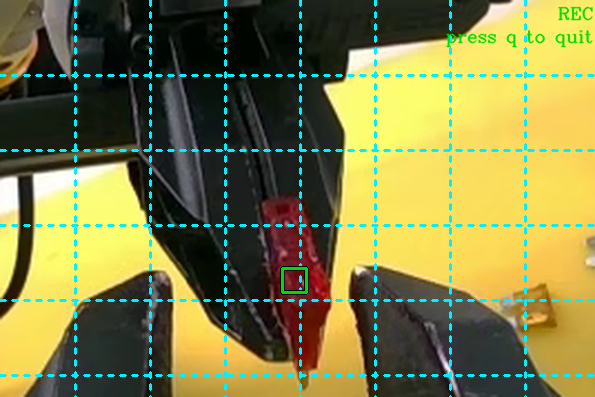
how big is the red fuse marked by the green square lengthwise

2.4 centimeters

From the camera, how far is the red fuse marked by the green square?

10.7 centimeters

